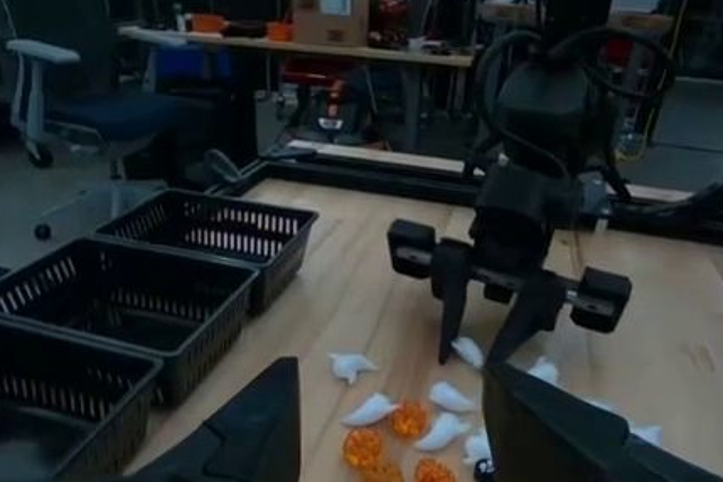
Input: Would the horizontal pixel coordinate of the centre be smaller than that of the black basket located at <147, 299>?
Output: No
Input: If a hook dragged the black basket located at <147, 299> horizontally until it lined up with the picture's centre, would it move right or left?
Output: Right
